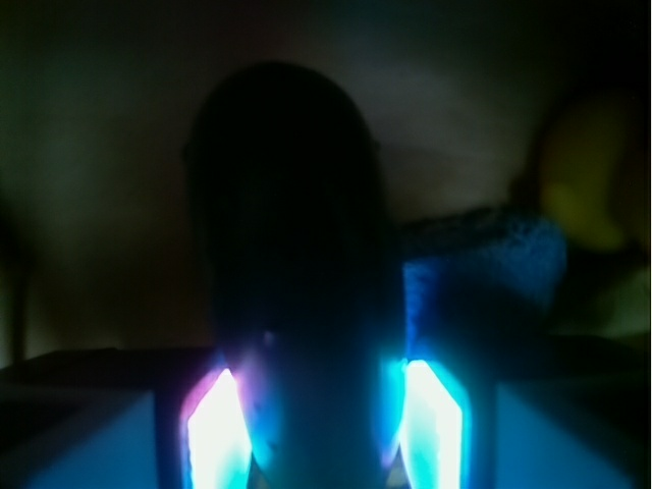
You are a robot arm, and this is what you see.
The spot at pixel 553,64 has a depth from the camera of 71 mm.
